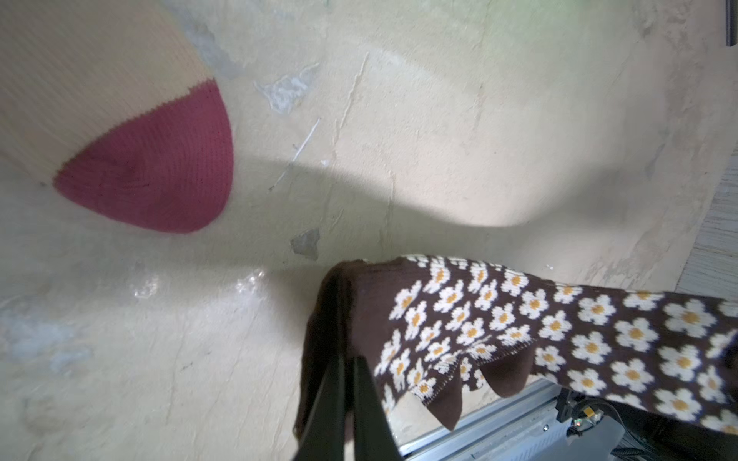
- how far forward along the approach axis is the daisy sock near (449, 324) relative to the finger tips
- About 0.048 m
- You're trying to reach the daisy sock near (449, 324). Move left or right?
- Right
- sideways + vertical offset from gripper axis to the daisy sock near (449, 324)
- 0.055 m right, 0.030 m down
